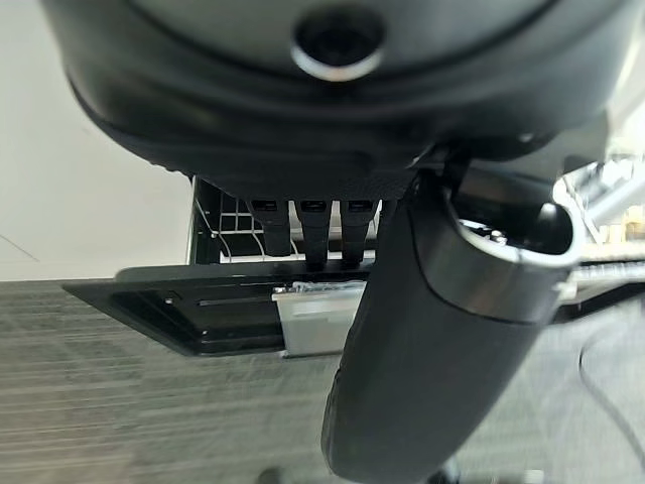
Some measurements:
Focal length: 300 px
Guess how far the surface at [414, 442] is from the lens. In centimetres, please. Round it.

9 cm

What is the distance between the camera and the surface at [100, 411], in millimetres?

650 mm

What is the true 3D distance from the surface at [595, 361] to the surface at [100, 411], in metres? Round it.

1.20 m

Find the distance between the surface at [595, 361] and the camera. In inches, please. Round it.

32 in

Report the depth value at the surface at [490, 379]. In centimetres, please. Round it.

7 cm

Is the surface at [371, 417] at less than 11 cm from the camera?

yep

